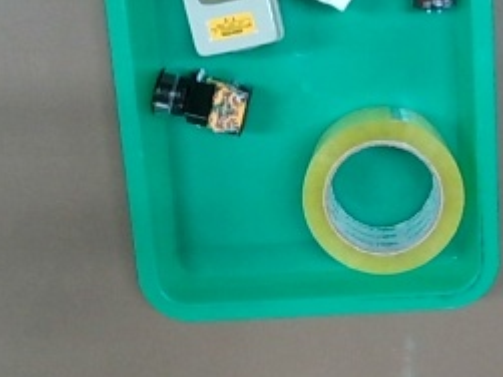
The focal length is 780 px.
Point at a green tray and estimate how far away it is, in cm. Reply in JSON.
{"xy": [223, 247], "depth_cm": 59.4}
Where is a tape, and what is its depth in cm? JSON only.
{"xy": [397, 247], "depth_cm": 54.8}
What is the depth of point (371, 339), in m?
0.603
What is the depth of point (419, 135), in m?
0.525
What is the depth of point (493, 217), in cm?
55.5
